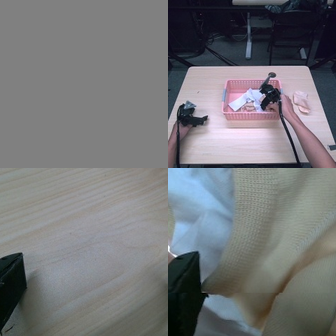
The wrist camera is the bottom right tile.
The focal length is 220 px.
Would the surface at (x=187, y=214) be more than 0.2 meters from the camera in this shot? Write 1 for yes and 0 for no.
0
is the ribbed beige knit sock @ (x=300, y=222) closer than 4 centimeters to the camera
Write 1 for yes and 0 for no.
0
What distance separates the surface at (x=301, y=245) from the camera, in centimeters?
8.8
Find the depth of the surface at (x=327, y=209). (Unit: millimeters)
95
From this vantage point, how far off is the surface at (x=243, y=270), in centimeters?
8.6
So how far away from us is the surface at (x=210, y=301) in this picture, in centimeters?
12.2
